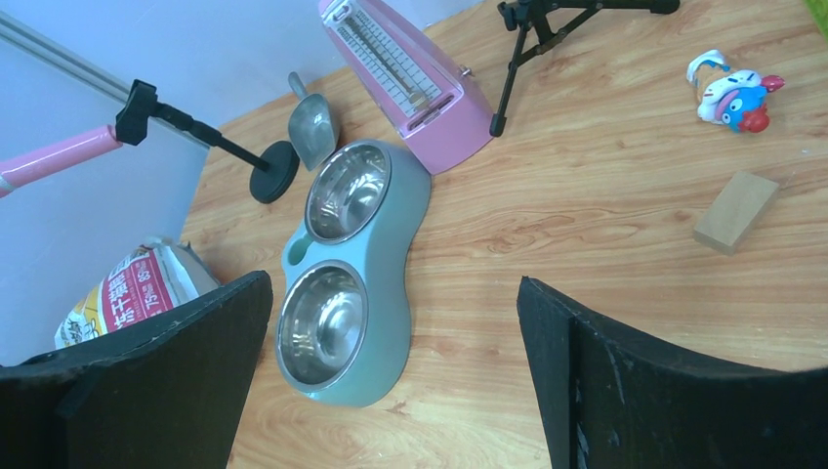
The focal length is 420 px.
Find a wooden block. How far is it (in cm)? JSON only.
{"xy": [746, 197], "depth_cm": 27.3}
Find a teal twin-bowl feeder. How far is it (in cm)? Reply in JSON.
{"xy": [343, 327], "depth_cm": 46.6}
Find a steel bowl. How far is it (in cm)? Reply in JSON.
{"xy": [349, 188], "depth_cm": 51.4}
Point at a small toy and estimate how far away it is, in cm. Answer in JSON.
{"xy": [731, 88], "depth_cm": 29.1}
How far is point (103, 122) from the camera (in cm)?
79.9
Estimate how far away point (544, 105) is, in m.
0.43
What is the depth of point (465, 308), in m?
0.40
